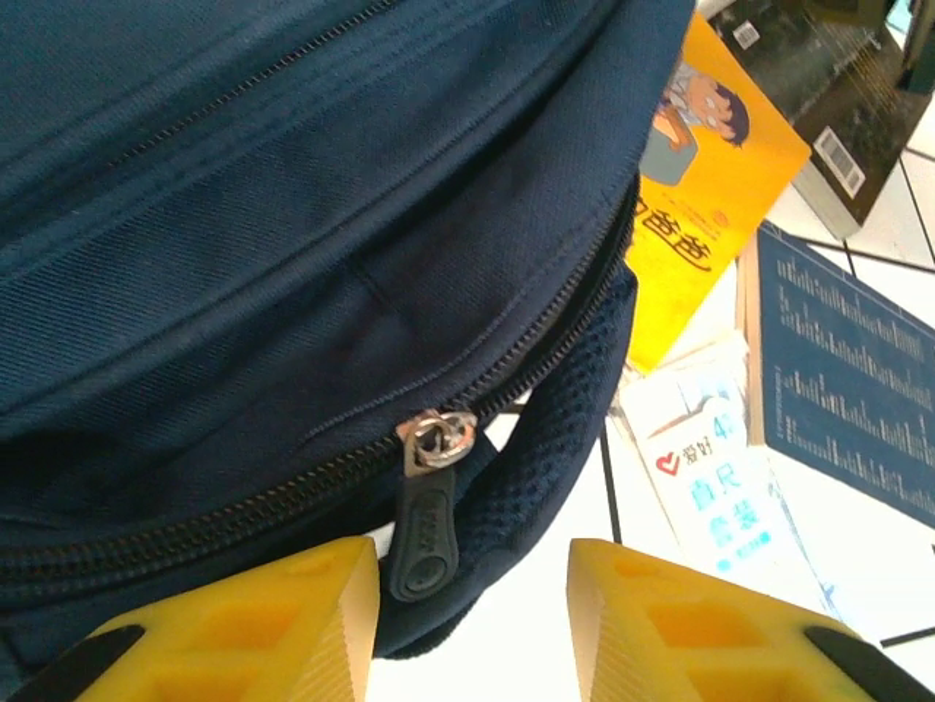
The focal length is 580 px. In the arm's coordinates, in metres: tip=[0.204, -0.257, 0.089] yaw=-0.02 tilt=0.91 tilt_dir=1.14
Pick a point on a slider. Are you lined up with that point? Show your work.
Slider: at (440, 438)
Where the gripper would land if it went straight down: (454, 564)
Offset right in the image ~ -0.008 m
Offset up in the image ~ 0.019 m
Image right, in the arm's axes = (cos(yaw), sin(yaw)) = (cos(-0.02), sin(-0.02)) = (1.000, -0.020)
Image up, in the arm's axes = (-sin(yaw), cos(yaw)) = (0.020, 1.000)
Move = offset right * image right + offset up * image up = -0.008 * (1.000, -0.020) + 0.019 * (0.020, 1.000) = (-0.008, 0.019) m
Goal = tip + move = (0.204, -0.257) + (-0.008, 0.019) = (0.196, -0.238) m
Distance to move = sqrt((-0.008)**2 + 0.019**2) = 0.021 m
Lined up (within 0.02 m)? 0.021 >= 0.02, so no
